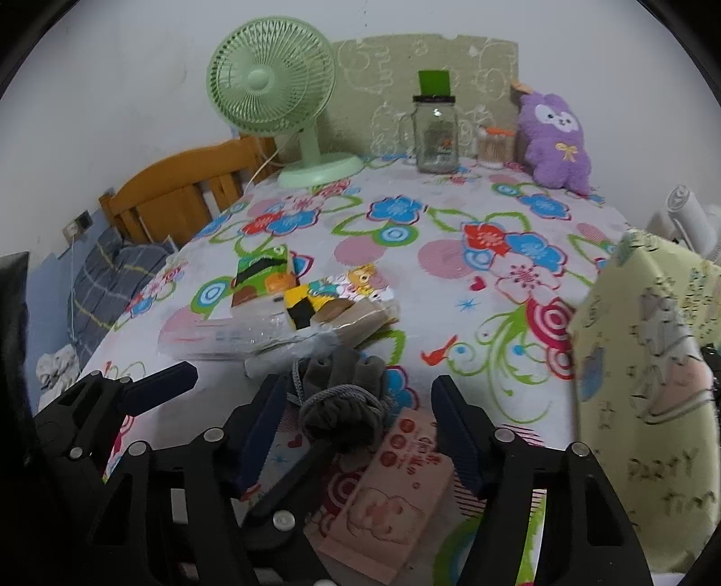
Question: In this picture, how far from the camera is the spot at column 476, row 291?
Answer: Around 20.9 cm.

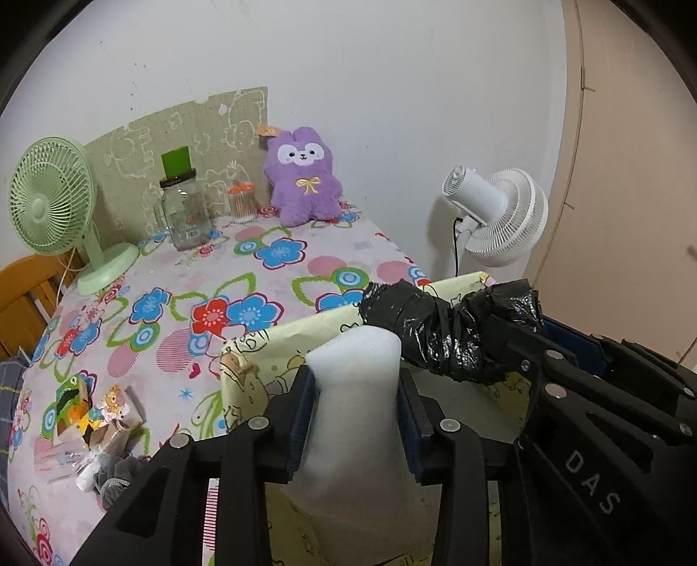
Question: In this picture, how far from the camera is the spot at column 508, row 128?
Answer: Around 61.1 cm.

